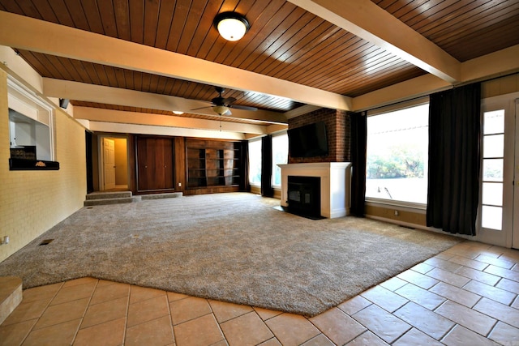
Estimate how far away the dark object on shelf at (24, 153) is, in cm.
324.2
